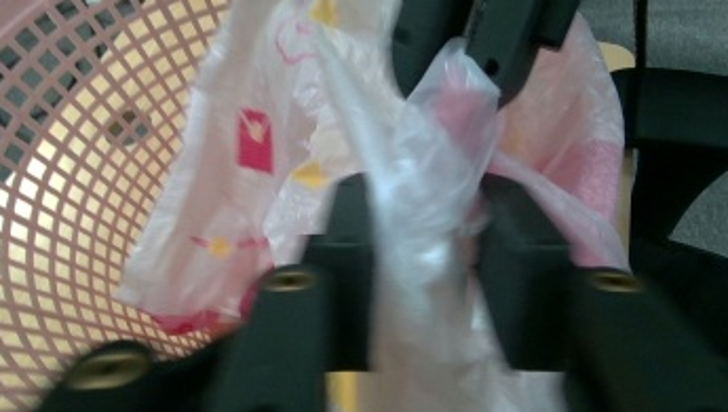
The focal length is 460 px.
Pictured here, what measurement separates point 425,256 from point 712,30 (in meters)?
1.694

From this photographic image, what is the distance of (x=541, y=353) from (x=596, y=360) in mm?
22

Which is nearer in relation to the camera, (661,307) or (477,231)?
(661,307)

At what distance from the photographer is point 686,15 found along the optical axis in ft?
4.454

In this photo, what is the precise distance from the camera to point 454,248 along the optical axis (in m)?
0.102

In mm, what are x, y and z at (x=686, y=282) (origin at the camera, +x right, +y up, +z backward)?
(313, -73, -418)

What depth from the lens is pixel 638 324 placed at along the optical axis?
0.064 m

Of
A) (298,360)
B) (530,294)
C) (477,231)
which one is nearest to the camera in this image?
(298,360)

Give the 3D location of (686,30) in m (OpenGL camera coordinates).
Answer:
(0.980, 0.533, -1.328)

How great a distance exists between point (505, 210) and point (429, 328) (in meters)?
0.031

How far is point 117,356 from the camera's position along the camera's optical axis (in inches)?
2.56

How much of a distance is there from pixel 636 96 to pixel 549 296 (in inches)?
17.87

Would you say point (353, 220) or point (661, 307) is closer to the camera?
point (661, 307)

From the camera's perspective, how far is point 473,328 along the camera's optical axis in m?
0.106

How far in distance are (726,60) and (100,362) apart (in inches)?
66.36

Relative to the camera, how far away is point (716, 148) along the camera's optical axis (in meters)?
0.415

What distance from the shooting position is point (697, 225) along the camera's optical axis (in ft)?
3.532

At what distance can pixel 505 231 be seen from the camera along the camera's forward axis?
0.301ft

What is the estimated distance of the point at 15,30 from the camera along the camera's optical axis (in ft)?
0.723

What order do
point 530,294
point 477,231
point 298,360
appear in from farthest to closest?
point 477,231 > point 530,294 > point 298,360

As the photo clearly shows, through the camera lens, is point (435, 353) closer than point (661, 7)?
Yes

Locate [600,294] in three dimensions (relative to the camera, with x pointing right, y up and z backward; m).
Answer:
(0.038, -0.014, -0.071)
